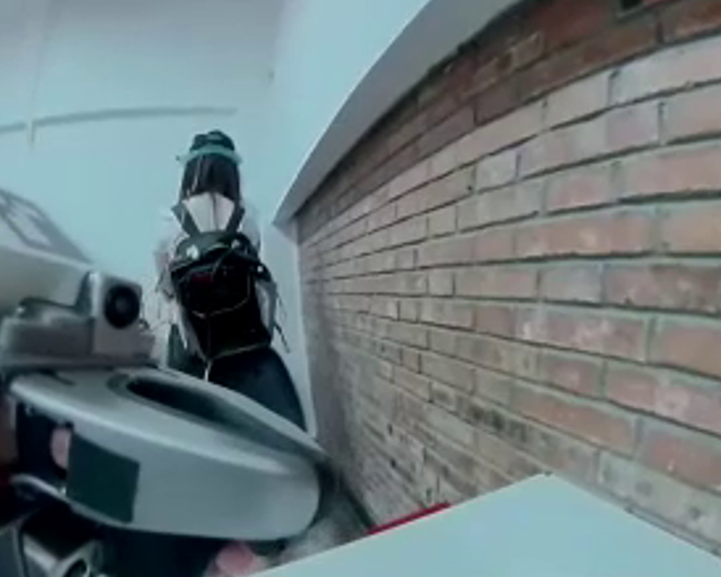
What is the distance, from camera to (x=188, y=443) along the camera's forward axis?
113 millimetres

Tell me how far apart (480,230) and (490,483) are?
1.474 ft

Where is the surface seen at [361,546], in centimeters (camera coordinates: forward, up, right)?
(39.1, -27.2, -1.8)

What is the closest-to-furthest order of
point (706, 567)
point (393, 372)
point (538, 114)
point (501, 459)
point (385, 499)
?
1. point (706, 567)
2. point (538, 114)
3. point (501, 459)
4. point (393, 372)
5. point (385, 499)

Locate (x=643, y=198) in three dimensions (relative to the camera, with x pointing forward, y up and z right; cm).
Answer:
(35.5, 11.3, 27.9)

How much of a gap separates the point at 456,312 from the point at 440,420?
0.836 ft

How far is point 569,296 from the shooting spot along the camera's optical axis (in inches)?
17.86

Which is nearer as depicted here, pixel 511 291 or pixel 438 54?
pixel 511 291

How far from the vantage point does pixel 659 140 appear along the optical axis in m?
0.337

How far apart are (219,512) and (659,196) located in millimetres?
434

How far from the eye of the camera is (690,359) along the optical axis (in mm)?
284

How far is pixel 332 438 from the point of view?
2.070 metres

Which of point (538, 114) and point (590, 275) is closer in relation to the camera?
point (590, 275)

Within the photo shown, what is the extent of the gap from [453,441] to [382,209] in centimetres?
64.5

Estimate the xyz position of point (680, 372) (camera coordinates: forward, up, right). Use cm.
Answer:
(29.3, -6.8, 30.0)

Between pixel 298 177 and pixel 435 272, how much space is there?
0.937 meters

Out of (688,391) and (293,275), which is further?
(293,275)

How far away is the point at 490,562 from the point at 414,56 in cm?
79.2

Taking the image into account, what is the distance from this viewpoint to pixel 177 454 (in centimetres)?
10.9

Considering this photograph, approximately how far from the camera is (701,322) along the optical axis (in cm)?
27.7

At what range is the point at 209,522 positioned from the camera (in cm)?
10.9

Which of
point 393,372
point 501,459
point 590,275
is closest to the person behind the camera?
point 590,275

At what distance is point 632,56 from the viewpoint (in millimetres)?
371
